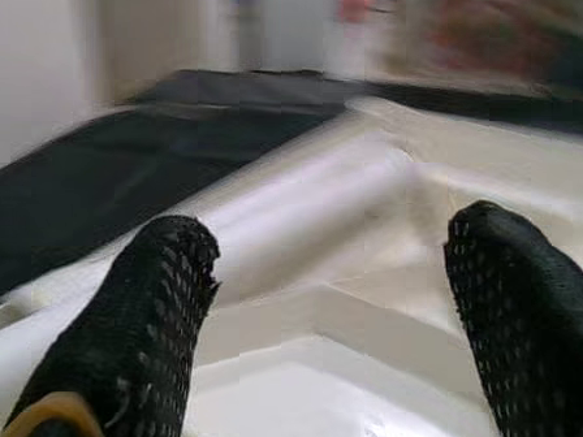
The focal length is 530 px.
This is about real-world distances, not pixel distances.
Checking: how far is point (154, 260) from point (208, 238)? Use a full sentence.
As the crow flies, point (154, 260) to point (208, 238) is 20 millimetres.
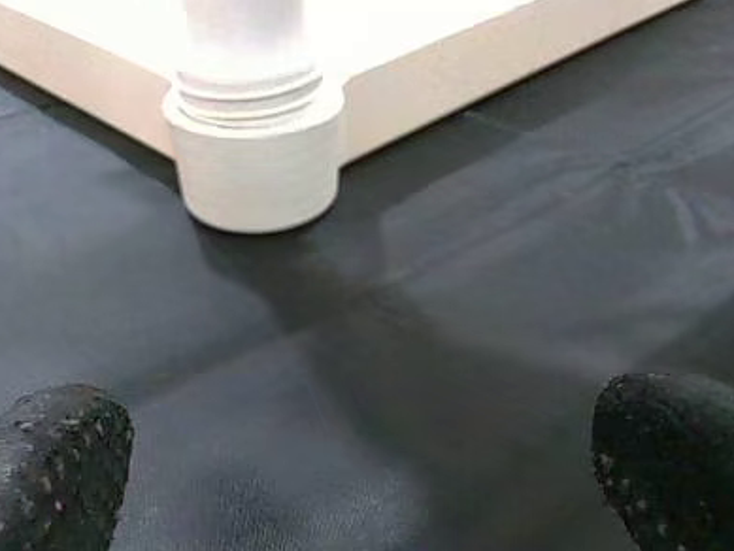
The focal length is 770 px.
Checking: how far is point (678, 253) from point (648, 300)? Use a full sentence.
As the crow flies, point (678, 253) to point (648, 300) is 29 millimetres.
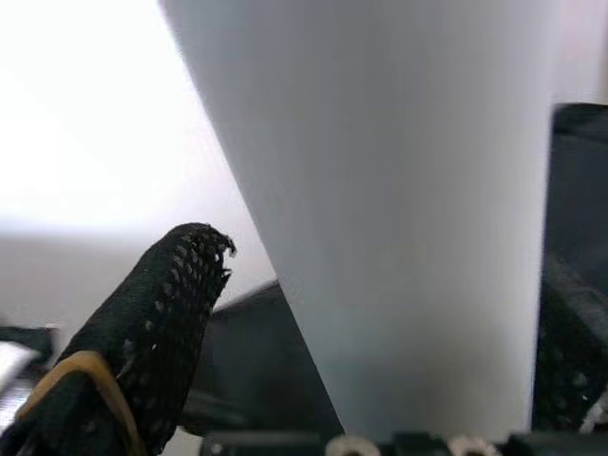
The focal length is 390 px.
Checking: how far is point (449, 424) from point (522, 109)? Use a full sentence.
As the crow flies, point (449, 424) to point (522, 109) is 52 millimetres.
